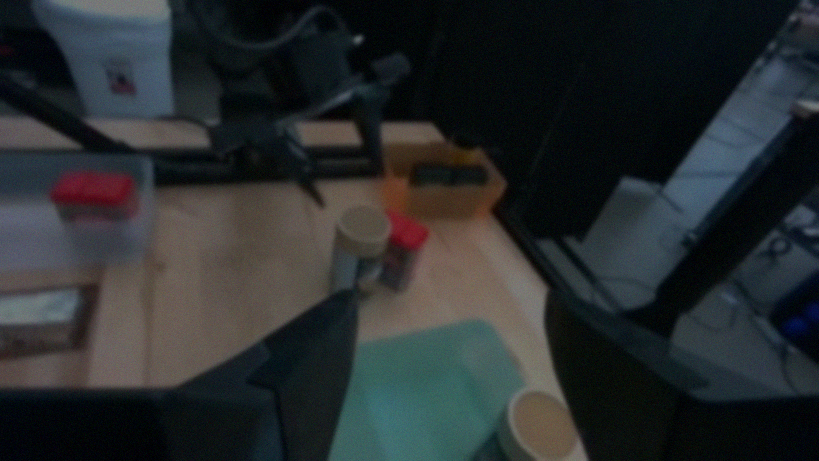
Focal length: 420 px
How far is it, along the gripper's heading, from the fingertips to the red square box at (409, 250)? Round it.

about 0.34 meters

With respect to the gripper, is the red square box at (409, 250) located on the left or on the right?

left

